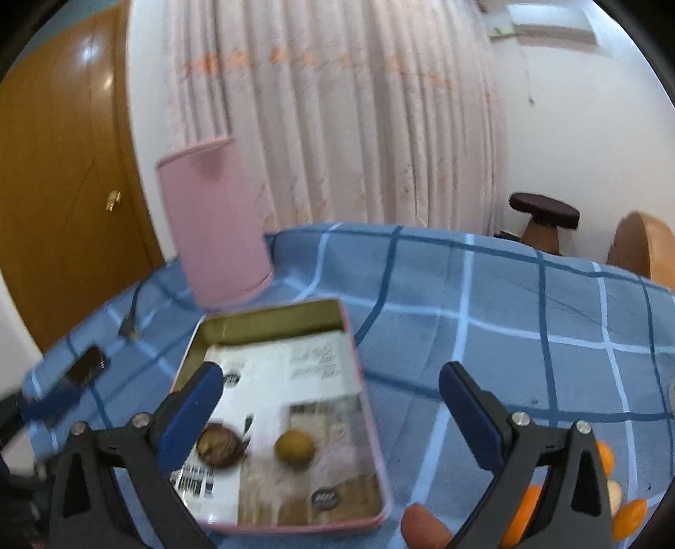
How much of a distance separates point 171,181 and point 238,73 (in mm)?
796

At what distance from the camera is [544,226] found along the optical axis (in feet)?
4.830

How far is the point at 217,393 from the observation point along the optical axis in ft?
0.306

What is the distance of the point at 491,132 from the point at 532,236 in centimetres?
90.5

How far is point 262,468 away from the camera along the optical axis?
145mm

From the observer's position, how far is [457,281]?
29.9 cm

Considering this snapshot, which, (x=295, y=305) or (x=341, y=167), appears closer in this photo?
(x=295, y=305)

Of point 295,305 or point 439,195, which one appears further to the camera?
point 439,195

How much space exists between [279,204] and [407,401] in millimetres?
970

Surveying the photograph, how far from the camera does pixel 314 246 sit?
1.295 feet

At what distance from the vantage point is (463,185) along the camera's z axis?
168.6 centimetres

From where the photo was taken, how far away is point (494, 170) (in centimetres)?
182.6

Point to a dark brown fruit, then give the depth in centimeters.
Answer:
(218,443), 14.6 centimeters

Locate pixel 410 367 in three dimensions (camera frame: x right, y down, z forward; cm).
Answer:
(6.7, 8.4, 22.3)

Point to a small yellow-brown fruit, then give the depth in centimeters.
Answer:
[295, 448], 14.4 centimeters

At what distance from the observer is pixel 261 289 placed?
0.369 meters

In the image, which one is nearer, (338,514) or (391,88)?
(338,514)

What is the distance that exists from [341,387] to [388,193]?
128.5cm

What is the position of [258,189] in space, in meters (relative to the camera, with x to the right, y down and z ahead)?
(-0.304, -0.331, 0.941)
